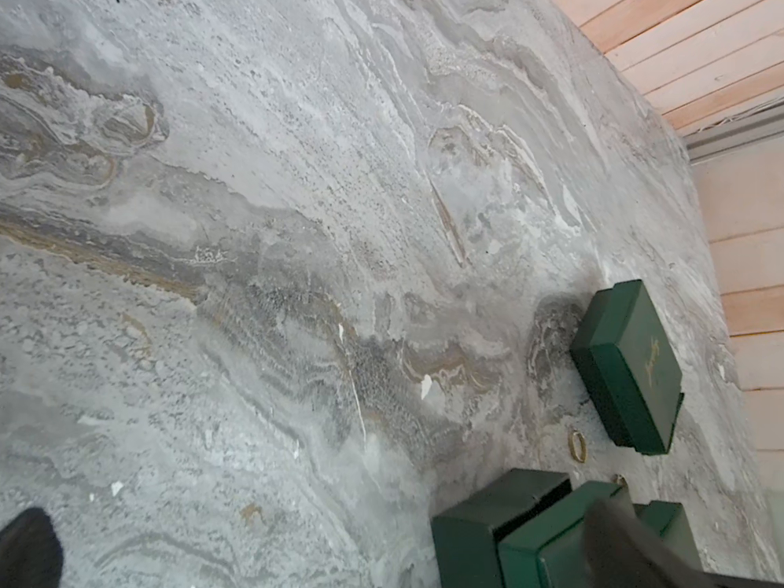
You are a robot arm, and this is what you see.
Q: quick check: the green box at 623,351 left or right of the tool tip
Tell me briefly.
A: Right, judging by the image.
Q: How far must you still advance to be level with the green box at 623,351 in centimeters? Tell me briefly.
A: The green box at 623,351: 21.5 centimetres.
